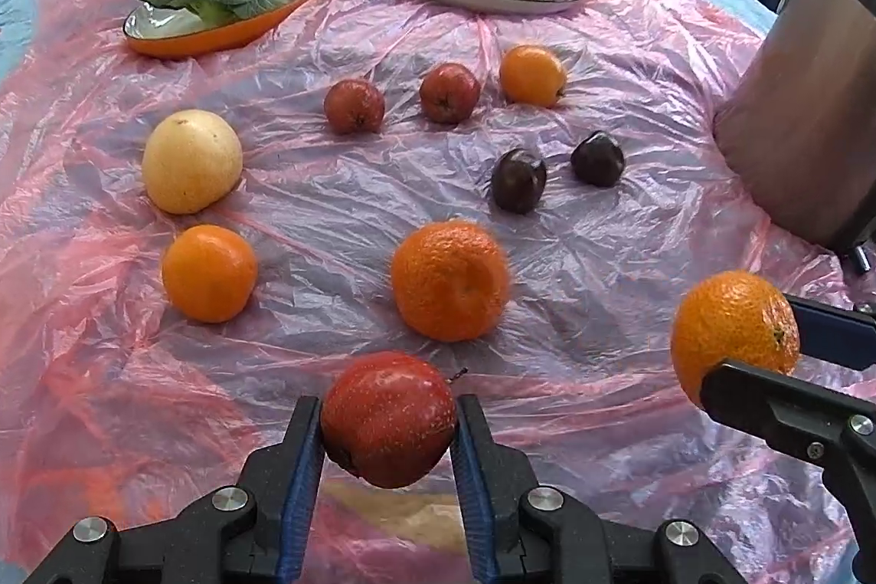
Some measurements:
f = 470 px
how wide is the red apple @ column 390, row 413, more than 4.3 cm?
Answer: Nope
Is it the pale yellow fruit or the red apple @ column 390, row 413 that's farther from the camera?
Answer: The pale yellow fruit
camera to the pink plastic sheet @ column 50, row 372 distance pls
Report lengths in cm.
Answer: 14.5 cm
